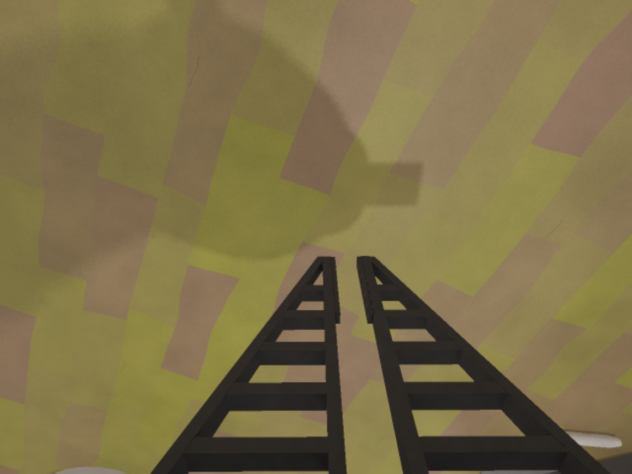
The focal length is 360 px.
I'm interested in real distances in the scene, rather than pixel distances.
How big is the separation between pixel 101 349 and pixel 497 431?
9.55 inches

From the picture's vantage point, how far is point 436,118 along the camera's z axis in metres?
0.138

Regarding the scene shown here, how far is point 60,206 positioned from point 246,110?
94mm

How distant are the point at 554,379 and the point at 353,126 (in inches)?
7.35

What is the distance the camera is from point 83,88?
13.4 cm

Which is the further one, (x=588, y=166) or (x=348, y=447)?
(x=348, y=447)

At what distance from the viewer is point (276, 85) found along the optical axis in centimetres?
13.3

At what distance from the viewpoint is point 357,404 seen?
215 mm

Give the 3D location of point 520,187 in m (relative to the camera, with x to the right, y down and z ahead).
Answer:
(0.087, -0.021, 0.151)

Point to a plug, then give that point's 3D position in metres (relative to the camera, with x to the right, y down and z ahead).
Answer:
(594, 439), at (0.173, 0.126, 0.221)

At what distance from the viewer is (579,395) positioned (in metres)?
0.211

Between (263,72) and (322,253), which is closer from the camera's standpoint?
(263,72)

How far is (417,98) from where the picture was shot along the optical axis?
13.5 cm

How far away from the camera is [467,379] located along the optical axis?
205 millimetres

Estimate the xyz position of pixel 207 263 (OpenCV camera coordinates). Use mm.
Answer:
(-51, 12, 169)

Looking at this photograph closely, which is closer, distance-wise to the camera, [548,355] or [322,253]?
[322,253]

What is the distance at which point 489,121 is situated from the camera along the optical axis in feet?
0.456
